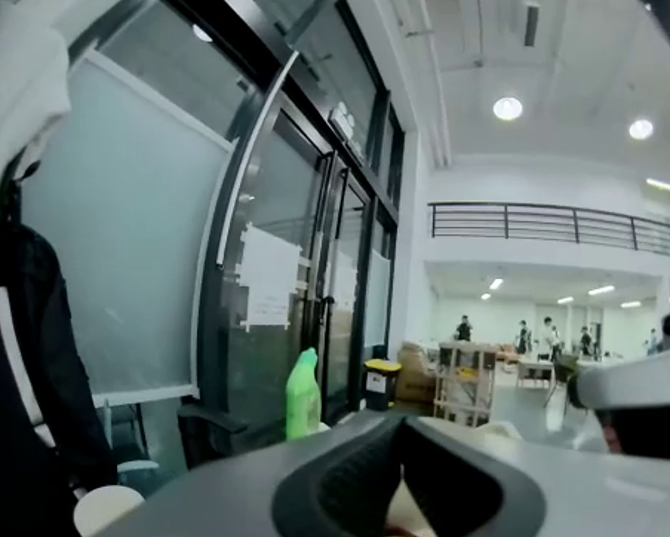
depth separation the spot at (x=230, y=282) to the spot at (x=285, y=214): 0.41m
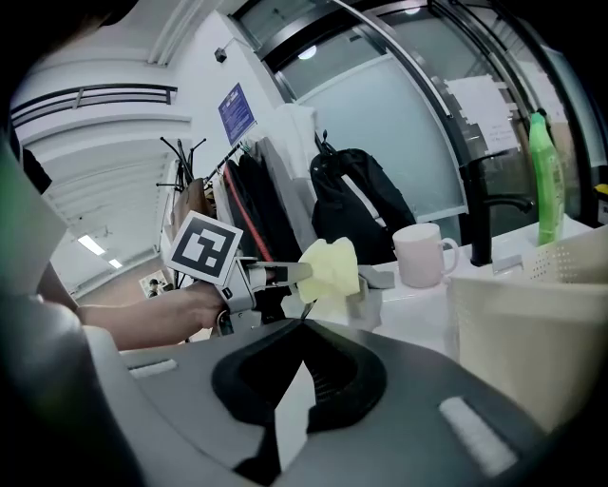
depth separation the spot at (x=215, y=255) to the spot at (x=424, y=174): 0.60m
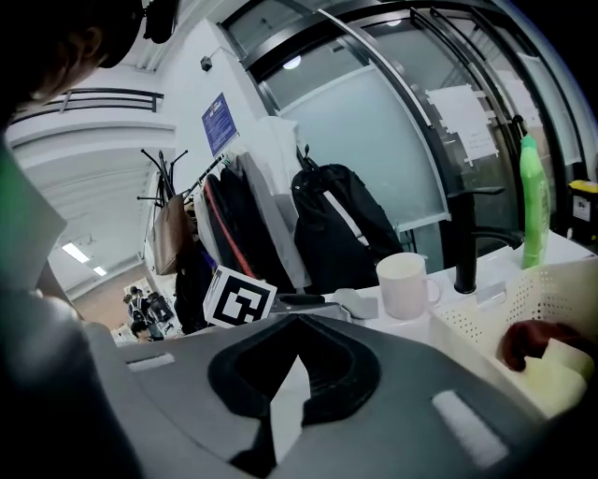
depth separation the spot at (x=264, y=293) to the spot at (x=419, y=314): 0.03m
